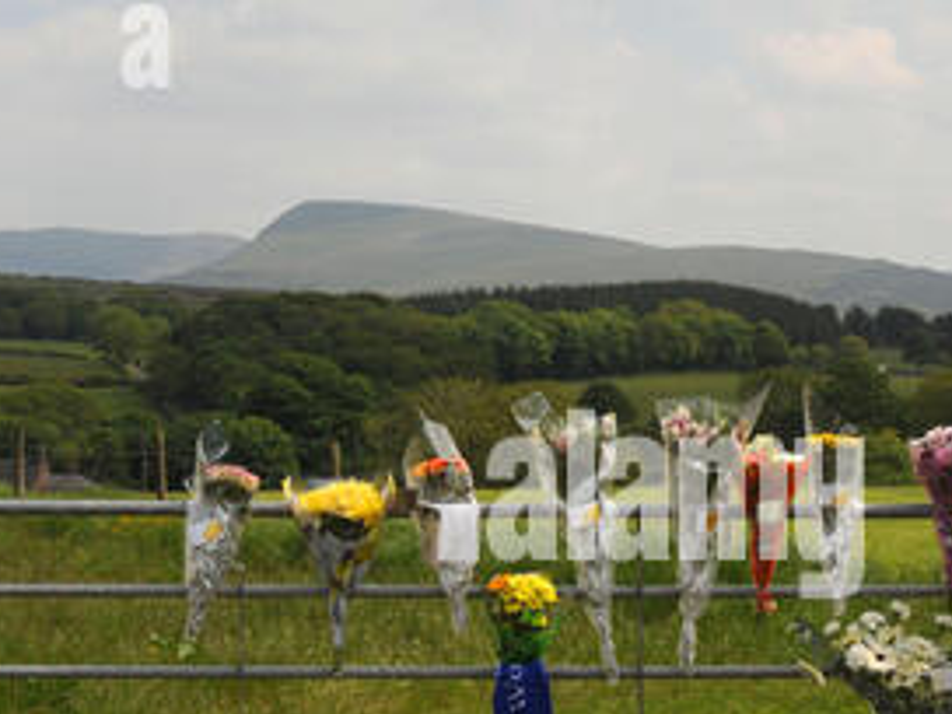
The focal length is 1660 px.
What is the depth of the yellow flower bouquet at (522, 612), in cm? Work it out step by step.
Edges: (522, 571), (522, 663)
Physical span ≈ 30.7 cm
Span in the image = 663 - 571 = 92 px
Distance from the camera = focal length × physical span / span in the image = 1660 × 30.7 / 92 = 553.9 cm
